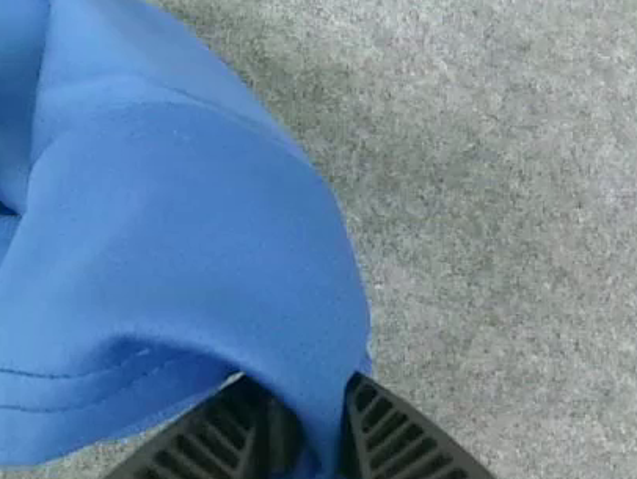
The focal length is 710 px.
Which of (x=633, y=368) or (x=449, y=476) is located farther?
(x=633, y=368)

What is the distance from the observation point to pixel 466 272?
0.338 meters

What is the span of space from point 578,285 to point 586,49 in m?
0.122

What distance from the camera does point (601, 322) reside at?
1.165 ft

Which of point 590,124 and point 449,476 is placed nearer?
point 449,476

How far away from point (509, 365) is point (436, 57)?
154 millimetres

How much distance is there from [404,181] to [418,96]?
41 millimetres

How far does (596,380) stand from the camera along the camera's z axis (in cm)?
35.2

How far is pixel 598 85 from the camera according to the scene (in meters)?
0.363

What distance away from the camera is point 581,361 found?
1.151 feet

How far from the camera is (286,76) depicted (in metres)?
0.322

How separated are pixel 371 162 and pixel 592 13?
0.147 meters

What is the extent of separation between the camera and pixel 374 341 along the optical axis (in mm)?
324

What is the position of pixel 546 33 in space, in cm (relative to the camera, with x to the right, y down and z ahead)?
(11.6, -10.4, 35.7)

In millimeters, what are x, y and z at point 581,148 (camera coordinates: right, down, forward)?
(135, -47, 359)

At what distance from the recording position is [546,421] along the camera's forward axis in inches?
13.53
